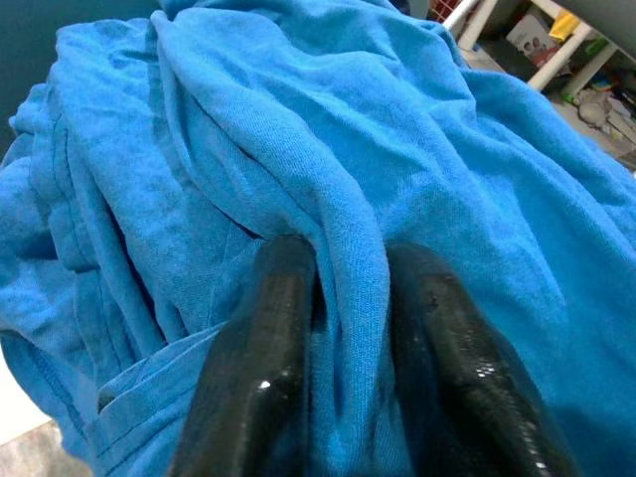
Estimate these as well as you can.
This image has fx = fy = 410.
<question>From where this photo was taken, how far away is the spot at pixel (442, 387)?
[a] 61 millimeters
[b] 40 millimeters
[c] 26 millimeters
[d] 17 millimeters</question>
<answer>a</answer>
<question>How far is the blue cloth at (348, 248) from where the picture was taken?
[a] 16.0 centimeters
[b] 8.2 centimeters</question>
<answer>b</answer>
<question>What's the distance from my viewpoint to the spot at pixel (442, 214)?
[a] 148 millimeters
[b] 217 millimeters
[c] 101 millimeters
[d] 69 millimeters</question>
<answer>c</answer>
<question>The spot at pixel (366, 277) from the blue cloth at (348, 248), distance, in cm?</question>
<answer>0.7 centimeters.</answer>
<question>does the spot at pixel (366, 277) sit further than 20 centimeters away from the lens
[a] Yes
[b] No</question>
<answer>b</answer>
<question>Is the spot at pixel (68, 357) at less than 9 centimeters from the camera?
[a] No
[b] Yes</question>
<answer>a</answer>
